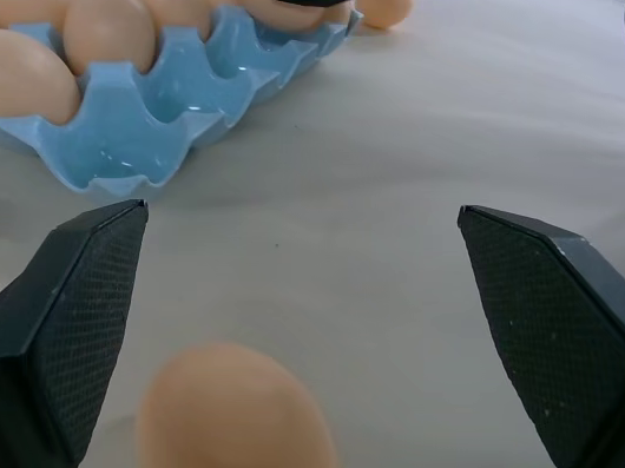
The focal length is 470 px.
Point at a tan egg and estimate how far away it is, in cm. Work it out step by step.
Pixel: (4, 74)
Endpoints: (11, 31), (15, 116)
Apparent span = √((15 − 11)² + (116 − 31)²) = 85 px
Real span ≈ 3.1 cm
Distance = focal length × real span ÷ apparent span = 470 × 3.1 ÷ 85 = 17.1 cm
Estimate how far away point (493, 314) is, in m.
0.09
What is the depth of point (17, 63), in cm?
16.1
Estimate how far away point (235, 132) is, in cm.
22.8
